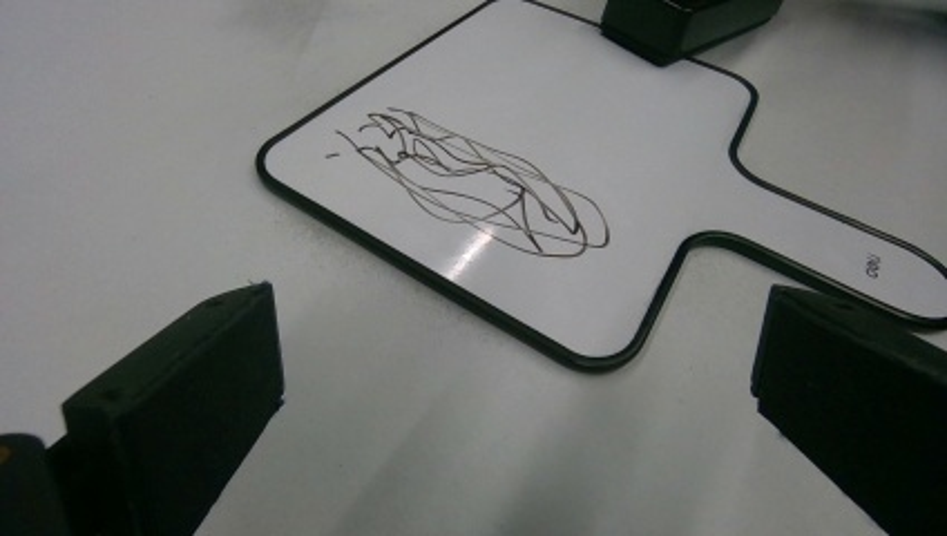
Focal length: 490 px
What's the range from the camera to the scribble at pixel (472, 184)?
about 0.194m

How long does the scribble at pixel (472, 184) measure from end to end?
about 0.115m

